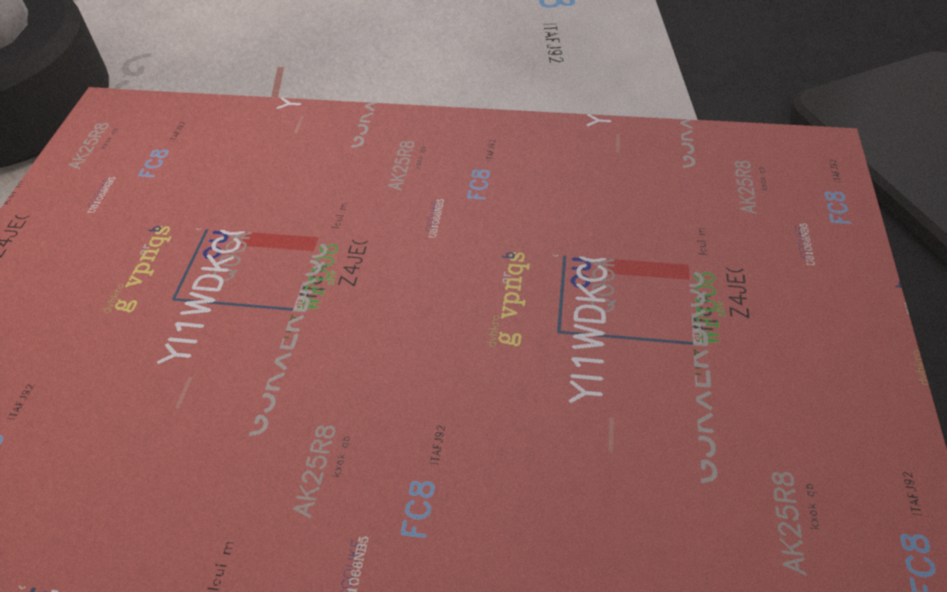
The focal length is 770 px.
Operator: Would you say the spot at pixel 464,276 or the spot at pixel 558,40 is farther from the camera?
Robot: The spot at pixel 558,40 is the more distant one.
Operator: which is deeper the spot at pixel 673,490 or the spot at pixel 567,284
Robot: The spot at pixel 567,284 is more distant.
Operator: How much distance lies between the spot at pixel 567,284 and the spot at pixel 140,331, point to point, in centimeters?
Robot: Just about 10.8 centimeters.
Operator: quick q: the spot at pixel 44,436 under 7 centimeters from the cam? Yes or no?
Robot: no
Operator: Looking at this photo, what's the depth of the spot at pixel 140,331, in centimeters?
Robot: Depth: 19.2 centimeters.
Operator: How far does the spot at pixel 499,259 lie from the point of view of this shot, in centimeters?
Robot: The depth is 20.4 centimeters.
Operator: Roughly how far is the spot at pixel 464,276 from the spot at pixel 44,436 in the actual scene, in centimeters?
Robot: It's about 10.5 centimeters.
